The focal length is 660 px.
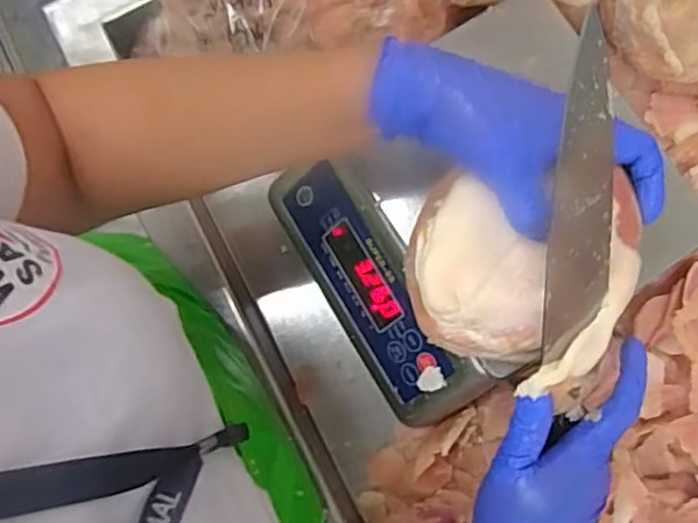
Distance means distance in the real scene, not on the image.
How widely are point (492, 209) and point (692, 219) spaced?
0.529 ft

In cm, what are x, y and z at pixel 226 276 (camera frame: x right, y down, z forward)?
(-8.8, 1.0, 55.4)

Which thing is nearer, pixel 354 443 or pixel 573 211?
pixel 573 211

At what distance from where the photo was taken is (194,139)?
0.36m

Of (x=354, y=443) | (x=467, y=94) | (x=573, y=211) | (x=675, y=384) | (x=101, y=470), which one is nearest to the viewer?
(x=101, y=470)

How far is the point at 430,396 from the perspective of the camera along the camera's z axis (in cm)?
48.3

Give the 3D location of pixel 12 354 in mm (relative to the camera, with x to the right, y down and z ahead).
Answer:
(-107, 30, 253)

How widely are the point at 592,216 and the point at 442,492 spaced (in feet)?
0.94

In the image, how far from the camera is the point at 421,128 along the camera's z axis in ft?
1.13

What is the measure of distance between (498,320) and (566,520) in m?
0.13

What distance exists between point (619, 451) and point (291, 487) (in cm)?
24.5

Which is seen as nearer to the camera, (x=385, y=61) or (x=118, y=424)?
(x=118, y=424)

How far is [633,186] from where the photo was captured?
1.148 ft

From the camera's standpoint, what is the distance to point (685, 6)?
432 millimetres

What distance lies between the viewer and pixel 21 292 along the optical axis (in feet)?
0.90

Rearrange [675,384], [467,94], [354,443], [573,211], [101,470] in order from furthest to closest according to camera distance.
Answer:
1. [354,443]
2. [675,384]
3. [467,94]
4. [573,211]
5. [101,470]

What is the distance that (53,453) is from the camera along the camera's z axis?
251 mm

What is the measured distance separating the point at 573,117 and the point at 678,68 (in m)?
0.28

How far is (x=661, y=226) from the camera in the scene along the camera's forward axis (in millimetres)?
407

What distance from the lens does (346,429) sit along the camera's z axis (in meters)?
0.54

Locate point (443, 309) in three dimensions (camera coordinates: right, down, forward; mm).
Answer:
(54, 26, 363)

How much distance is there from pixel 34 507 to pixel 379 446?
1.056 ft
